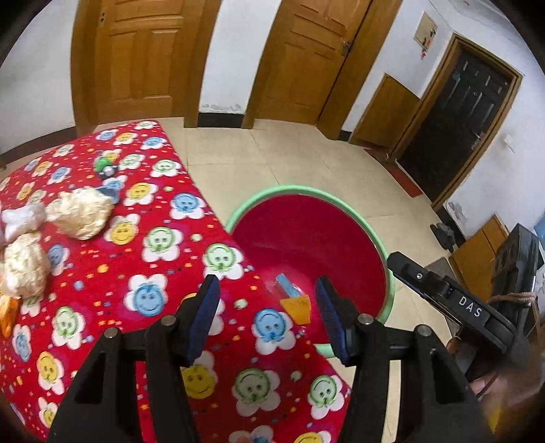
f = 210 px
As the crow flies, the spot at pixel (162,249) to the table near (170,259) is 1.3cm.
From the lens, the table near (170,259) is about 16.5cm away.
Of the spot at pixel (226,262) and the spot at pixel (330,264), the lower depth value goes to the spot at pixel (226,262).
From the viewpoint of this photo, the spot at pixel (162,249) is 16.8cm away.
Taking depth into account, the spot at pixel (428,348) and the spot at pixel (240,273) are 15.2cm apart.
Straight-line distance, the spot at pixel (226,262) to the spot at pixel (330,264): 26.9cm.
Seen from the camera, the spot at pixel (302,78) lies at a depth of 150.4cm.
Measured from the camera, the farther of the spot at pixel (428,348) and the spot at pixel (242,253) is the spot at pixel (242,253).
